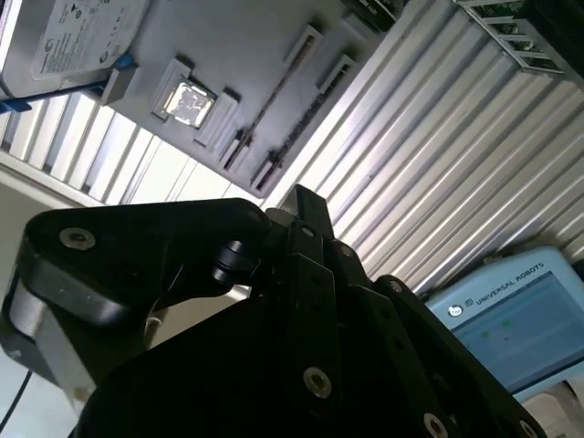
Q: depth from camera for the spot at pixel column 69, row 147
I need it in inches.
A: The spot at pixel column 69, row 147 sits about 13.8 in away.
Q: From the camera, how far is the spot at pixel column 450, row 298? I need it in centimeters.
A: 40.6 cm from the camera.
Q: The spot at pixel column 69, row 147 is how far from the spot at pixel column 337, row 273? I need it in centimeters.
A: Roughly 34.1 cm in a straight line.
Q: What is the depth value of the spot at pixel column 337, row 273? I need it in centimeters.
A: Depth: 11.4 cm.
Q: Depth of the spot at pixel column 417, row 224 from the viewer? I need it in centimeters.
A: About 39.6 cm.
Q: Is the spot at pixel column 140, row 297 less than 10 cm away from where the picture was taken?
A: Yes.
